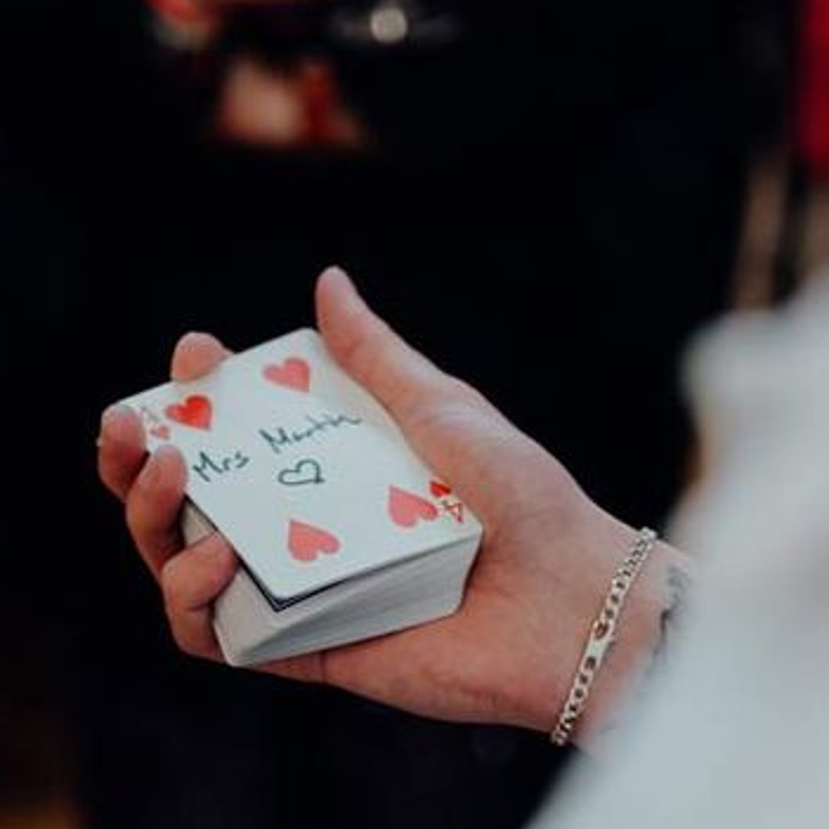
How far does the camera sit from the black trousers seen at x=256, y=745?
Roughly 148 cm
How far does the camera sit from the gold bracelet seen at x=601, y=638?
Roughly 102 cm
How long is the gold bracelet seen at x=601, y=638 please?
Roughly 8 cm
